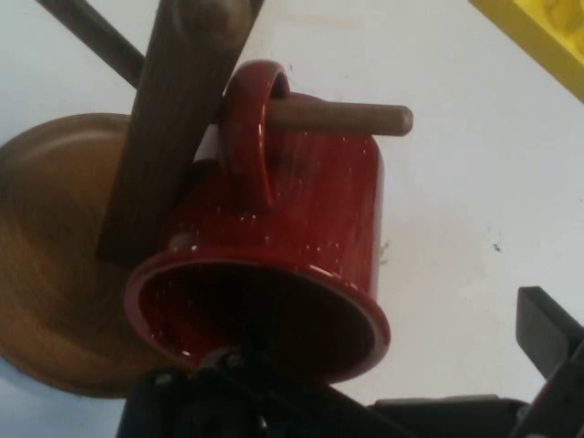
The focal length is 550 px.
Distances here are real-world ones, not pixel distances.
Prompt: Give an estimate of the distance between the spot at pixel x=281, y=94 and the spot at pixel x=278, y=147.
Response: 2.0 cm

Prompt: Can you tell how much farther the camera is from the spot at pixel x=417, y=45 than from the spot at pixel x=480, y=338?
Response: 10.8 cm

Prompt: I want to know how far the spot at pixel x=281, y=94 is from the camera.
Response: 19.4 cm

Prompt: Is the spot at pixel x=160, y=217 in front of the spot at pixel x=398, y=287, as seen from the camera?
Response: yes

Prompt: Measure the straight-line distance from the spot at pixel x=417, y=45 to the spot at pixel x=160, y=217.
Response: 32.3 cm

